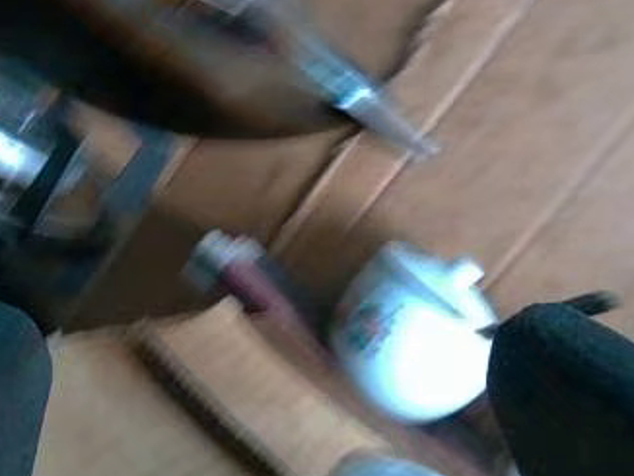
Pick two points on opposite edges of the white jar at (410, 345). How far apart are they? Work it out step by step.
Real size ≈ 11.7 cm
Endpoints: (392, 418), (433, 254)
Size in the image = √((433 − 392)² + (418 − 254)²) = 169 px
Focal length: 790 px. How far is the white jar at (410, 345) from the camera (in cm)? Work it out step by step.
Distance = focal length × real size / size in the image = 790 × 11.7 / 169 = 54.7 cm
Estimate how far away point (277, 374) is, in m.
0.425
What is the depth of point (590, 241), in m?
0.578
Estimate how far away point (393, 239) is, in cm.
63.0
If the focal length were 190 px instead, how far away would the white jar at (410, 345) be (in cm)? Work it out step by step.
Distance = focal length × real size / size in the image = 190 × 11.7 / 169 = 13.2 cm
